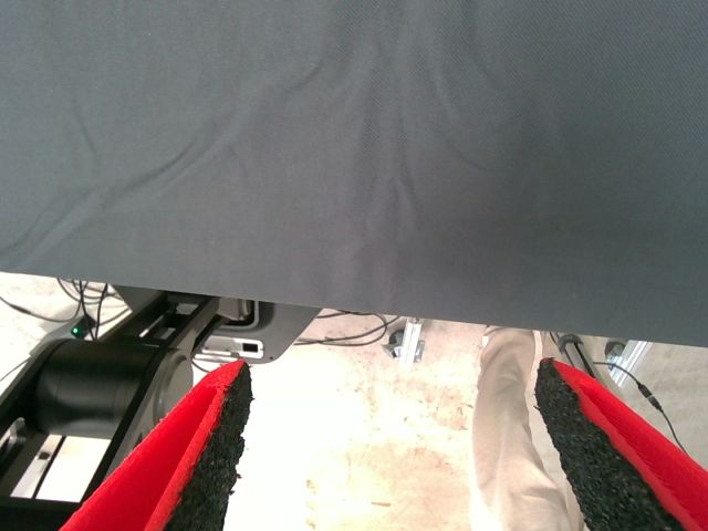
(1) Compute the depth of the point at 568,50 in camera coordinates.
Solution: The range from the camera to the point at 568,50 is 17.9 cm.
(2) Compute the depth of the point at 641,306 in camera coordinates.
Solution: The range from the camera to the point at 641,306 is 24.7 cm.
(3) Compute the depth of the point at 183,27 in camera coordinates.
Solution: The range from the camera to the point at 183,27 is 18.1 cm.
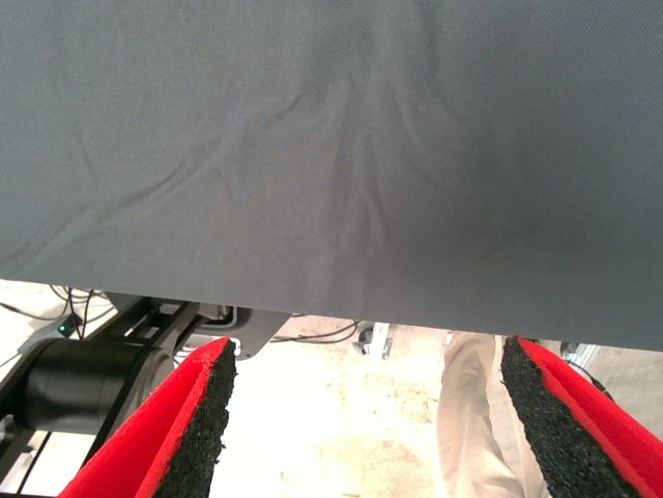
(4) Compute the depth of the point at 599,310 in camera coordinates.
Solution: The range from the camera to the point at 599,310 is 25.3 cm.
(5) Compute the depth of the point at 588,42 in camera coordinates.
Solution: The range from the camera to the point at 588,42 is 17.9 cm.
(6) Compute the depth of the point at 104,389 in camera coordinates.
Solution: The range from the camera to the point at 104,389 is 49.2 cm.
